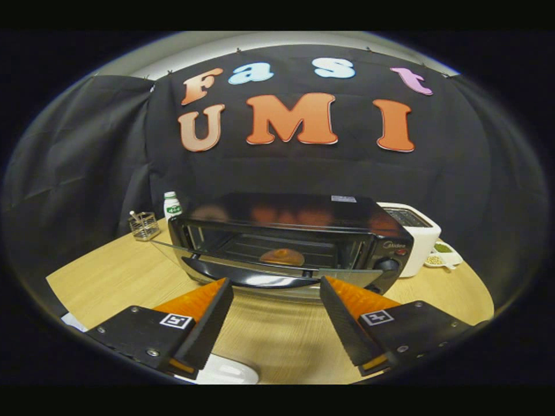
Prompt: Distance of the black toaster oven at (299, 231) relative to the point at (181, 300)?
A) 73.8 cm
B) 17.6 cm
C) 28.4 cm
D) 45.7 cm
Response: B

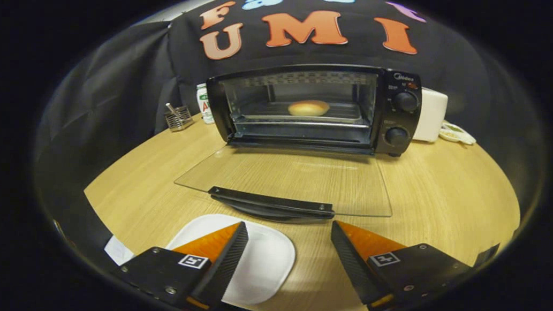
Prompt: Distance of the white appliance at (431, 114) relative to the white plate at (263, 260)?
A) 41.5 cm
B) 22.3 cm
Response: A

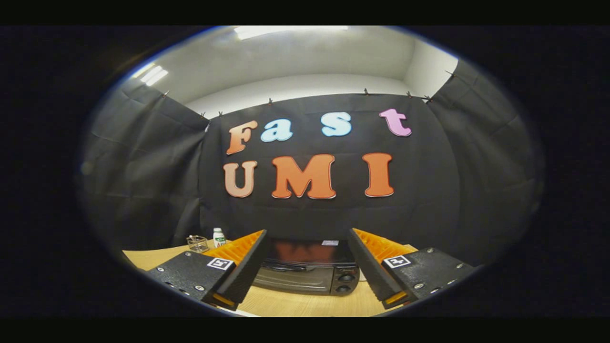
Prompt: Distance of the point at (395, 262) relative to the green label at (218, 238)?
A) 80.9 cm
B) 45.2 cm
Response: A

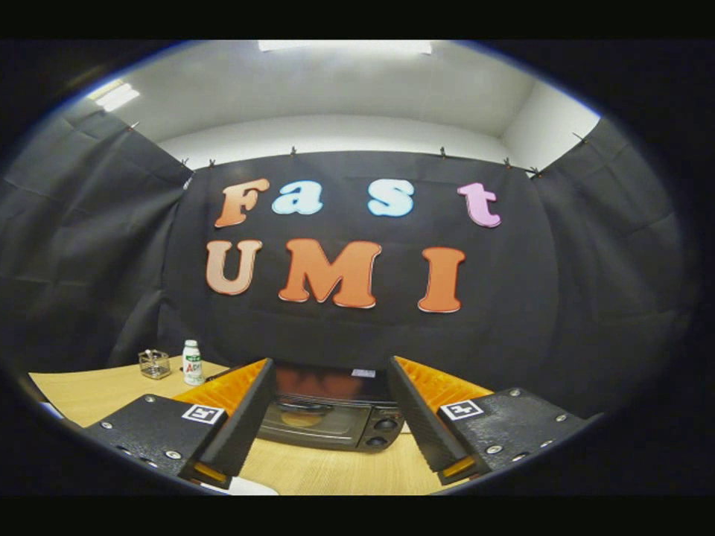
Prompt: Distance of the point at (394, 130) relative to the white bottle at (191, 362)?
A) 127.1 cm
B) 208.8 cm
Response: B

